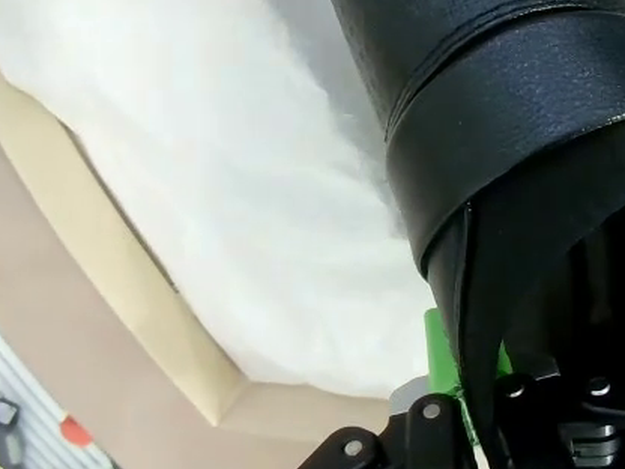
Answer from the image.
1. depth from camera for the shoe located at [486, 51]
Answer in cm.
It's roughly 8.8 centimetres from the lens.
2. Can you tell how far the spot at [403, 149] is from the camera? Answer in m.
The depth is 0.102 metres.
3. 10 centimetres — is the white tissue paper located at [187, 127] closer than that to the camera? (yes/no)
no
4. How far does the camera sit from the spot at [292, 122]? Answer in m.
Approximately 0.210 metres.
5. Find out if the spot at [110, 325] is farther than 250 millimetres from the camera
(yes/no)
yes
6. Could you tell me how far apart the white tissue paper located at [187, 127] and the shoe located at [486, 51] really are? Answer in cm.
Best guess: 19.4 centimetres.
